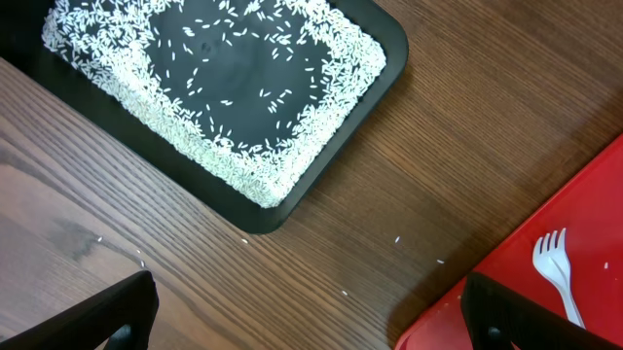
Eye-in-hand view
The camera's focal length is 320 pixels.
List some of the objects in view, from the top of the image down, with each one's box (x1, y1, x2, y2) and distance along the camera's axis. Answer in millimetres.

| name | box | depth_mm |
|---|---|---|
| black tray | [0, 0, 408, 233] | 249 |
| red tray | [395, 136, 623, 350] | 256 |
| white plastic fork | [532, 228, 585, 329] | 266 |

